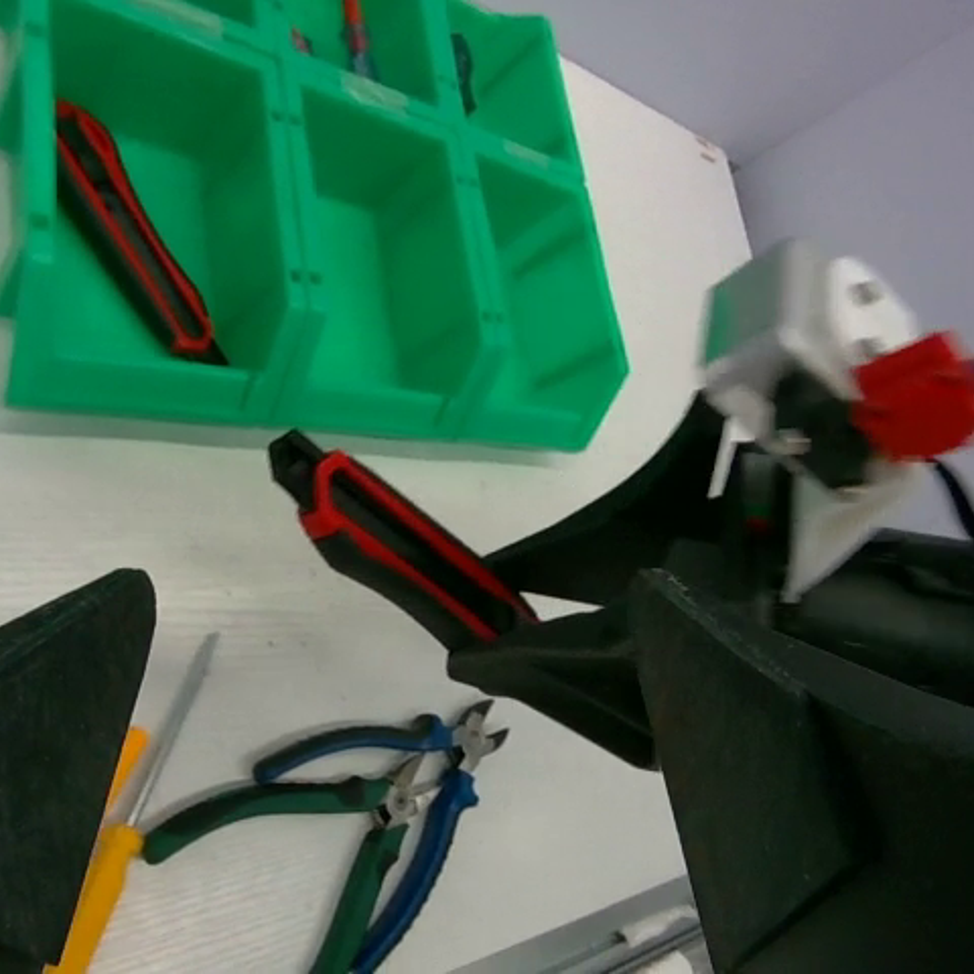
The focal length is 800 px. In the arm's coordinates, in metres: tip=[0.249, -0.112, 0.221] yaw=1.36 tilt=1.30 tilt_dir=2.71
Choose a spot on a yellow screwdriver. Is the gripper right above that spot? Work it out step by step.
Yellow screwdriver: at (118, 841)
Going straight down, the gripper lands at: (64, 690)
Gap right in the image ≈ 0.026 m
Gap up in the image ≈ -0.059 m
Image right, in the arm's axes = (cos(yaw), sin(yaw)) = (cos(1.36), sin(1.36)) = (0.209, 0.978)
Image up, in the arm's axes = (-sin(yaw), cos(yaw)) = (-0.978, 0.209)
Move = gap right × image right + gap up × image up = 0.026 × (0.209, 0.978) + (-0.059) × (-0.978, 0.209) = (0.063, 0.013) m
Goal = tip + move = (0.249, -0.112) + (0.063, 0.013) = (0.312, -0.099) m
Length of the move = √(0.063² + 0.013²) = 0.064 m
Lined up (within 0.02 m)? 0.064 ≥ 0.02, so no
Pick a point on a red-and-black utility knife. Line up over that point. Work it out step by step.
Red-and-black utility knife: at (96, 191)
Going straight down, the gripper lands at: (64, 690)
Gap right in the image ≈ -0.022 m, ignoring height (the point only appears right of the landing spot because of the viewpoint)
Gap up in the image ≈ 0.232 m
Image right, in the arm's axes = (cos(yaw), sin(yaw)) = (cos(1.36), sin(1.36)) = (0.209, 0.978)
Image up, in the arm's axes = (-sin(yaw), cos(yaw)) = (-0.978, 0.209)
Move = gap right × image right + gap up × image up = -0.022 × (0.209, 0.978) + 0.232 × (-0.978, 0.209) = (-0.231, 0.027) m
Goal = tip + move = (0.249, -0.112) + (-0.231, 0.027) = (0.018, -0.085) m
Length of the move = √((-0.231)² + 0.027²) = 0.233 m
Already lined up (within 0.02 m)? 0.233 ≥ 0.02, so no
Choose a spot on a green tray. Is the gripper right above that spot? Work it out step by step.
Green tray: at (388, 248)
Going straight down, the gripper lands at: (64, 690)
Gap right in the image ≈ 0.155 m
Gap up in the image ≈ 0.282 m
Image right, in the arm's axes = (cos(yaw), sin(yaw)) = (cos(1.36), sin(1.36)) = (0.209, 0.978)
Image up, in the arm's axes = (-sin(yaw), cos(yaw)) = (-0.978, 0.209)
Move = gap right × image right + gap up × image up = 0.155 × (0.209, 0.978) + 0.282 × (-0.978, 0.209) = (-0.243, 0.211) m
Goal = tip + move = (0.249, -0.112) + (-0.243, 0.211) = (0.006, 0.099) m
Length of the move = √((-0.243)² + 0.211²) = 0.322 m
Lined up (within 0.02 m)? 0.322 ≥ 0.02, so no
